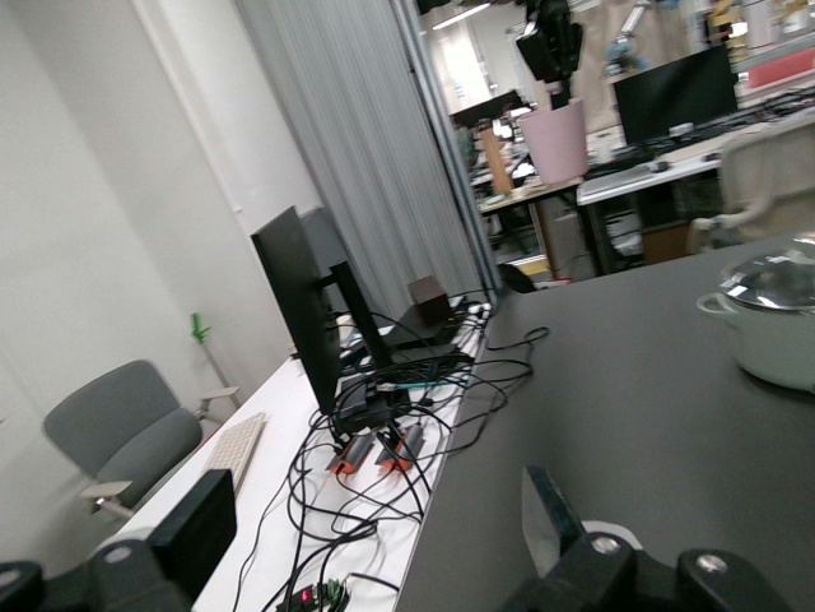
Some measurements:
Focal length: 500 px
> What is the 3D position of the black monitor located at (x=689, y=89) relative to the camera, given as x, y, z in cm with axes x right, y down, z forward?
(136.8, -108.9, 240.6)
